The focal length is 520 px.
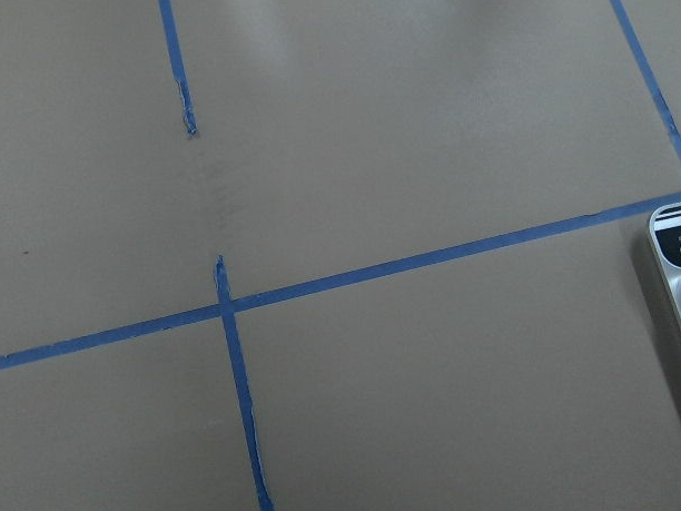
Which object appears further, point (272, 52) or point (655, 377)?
point (272, 52)

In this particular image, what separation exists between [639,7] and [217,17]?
0.382 metres

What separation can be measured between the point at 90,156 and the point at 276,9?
0.206m

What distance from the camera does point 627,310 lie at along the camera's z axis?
40.8 centimetres

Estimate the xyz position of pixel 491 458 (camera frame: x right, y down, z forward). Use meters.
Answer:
(0.111, 0.150, 0.381)

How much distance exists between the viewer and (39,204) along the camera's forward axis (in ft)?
1.372

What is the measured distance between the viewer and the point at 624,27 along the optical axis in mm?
465

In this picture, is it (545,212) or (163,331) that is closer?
(163,331)

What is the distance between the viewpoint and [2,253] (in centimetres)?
40.8

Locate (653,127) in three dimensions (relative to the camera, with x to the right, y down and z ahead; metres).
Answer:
(0.269, -0.110, 0.444)

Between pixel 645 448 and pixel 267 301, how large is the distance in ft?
1.003

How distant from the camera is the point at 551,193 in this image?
42.9 centimetres

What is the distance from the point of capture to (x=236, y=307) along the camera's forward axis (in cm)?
40.2

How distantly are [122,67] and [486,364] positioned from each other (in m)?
0.391

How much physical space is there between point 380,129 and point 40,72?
0.296 m

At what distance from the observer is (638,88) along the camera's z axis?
452 mm

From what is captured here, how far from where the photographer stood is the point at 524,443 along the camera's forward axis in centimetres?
38.4

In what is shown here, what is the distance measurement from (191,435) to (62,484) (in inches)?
3.82

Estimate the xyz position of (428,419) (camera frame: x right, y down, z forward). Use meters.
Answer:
(0.066, 0.122, 0.386)

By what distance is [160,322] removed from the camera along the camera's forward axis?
0.399 meters

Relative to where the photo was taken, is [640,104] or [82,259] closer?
[82,259]
